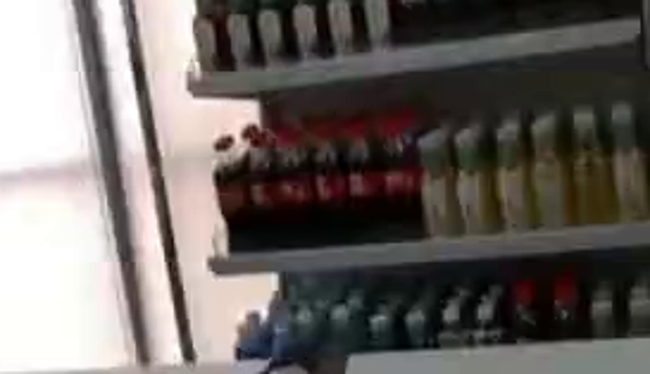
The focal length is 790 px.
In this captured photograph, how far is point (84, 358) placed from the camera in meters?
2.666

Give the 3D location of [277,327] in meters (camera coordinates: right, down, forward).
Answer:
(-0.088, 0.282, 1.640)

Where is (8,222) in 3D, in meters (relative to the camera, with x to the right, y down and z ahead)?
(-0.960, 0.111, 2.695)

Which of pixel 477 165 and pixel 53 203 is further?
pixel 53 203

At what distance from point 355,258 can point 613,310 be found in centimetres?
49.1

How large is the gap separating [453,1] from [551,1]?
0.597 ft

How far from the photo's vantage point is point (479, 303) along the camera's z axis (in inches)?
60.78

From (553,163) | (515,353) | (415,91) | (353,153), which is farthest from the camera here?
(415,91)

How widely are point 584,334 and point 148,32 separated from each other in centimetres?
156.0

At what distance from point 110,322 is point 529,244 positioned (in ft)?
5.308

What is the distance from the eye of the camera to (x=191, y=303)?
246.1 centimetres

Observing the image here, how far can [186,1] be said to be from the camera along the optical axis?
2330 millimetres

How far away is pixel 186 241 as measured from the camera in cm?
244.0

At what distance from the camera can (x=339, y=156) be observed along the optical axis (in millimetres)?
1559

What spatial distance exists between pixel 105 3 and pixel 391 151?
1.285 meters

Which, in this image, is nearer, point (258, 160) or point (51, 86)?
point (258, 160)

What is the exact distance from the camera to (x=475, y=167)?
144.7 cm

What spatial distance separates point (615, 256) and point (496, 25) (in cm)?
52.4

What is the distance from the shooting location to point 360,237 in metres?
1.547

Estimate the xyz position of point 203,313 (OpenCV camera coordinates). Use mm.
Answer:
(-343, 373, 2454)

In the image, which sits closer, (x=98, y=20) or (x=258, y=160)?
(x=258, y=160)

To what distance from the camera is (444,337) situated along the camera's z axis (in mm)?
1482

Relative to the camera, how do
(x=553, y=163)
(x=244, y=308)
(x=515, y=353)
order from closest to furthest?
(x=515, y=353)
(x=553, y=163)
(x=244, y=308)
